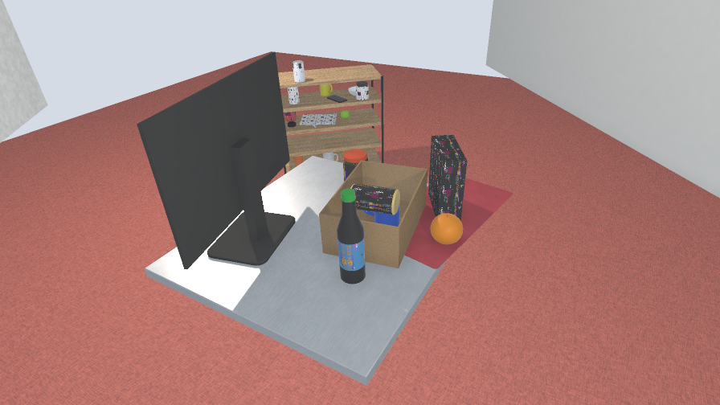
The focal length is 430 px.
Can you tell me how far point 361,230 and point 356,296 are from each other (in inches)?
6.03

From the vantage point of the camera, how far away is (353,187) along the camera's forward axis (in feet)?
3.636

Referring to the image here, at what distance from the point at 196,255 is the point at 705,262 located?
8.579ft

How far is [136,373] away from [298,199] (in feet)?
3.898

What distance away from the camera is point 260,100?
1.118 meters

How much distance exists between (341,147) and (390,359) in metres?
1.536

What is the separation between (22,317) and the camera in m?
2.161

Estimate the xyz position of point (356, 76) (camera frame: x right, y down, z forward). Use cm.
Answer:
(-2.3, -79.7, 273.8)

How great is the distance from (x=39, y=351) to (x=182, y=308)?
61.9cm

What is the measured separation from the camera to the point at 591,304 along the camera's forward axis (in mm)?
2092

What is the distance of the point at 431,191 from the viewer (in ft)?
4.200

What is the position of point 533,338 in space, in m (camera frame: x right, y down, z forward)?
(0.775, 0.609, 1.934)

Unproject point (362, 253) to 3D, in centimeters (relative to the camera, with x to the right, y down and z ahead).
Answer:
(0.5, 11.5, 97.4)

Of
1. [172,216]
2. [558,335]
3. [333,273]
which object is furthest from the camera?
[558,335]

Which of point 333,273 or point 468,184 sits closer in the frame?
point 333,273

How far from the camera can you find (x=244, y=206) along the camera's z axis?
1091 mm

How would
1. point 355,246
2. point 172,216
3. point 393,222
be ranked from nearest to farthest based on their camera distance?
point 172,216 → point 355,246 → point 393,222

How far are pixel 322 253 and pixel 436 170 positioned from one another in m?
0.380

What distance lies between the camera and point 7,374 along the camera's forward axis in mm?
1871

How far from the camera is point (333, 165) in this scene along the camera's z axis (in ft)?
4.991

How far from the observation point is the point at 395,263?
1039mm

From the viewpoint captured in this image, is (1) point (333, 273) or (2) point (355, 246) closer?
(2) point (355, 246)
